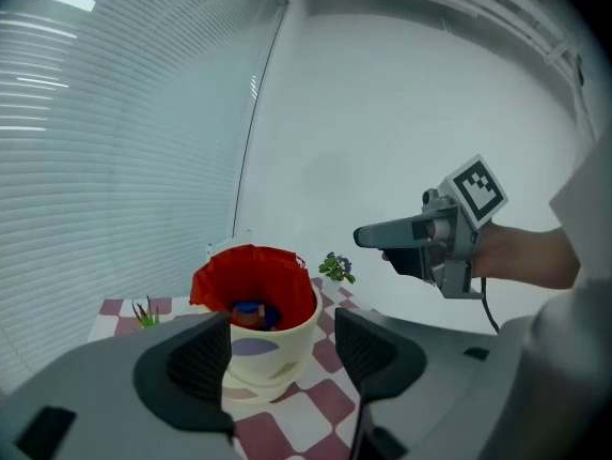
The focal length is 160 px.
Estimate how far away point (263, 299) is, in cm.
30.1
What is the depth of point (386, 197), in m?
0.727
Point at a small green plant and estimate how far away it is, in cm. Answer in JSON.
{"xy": [334, 267], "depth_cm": 53.5}
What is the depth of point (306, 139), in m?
0.856
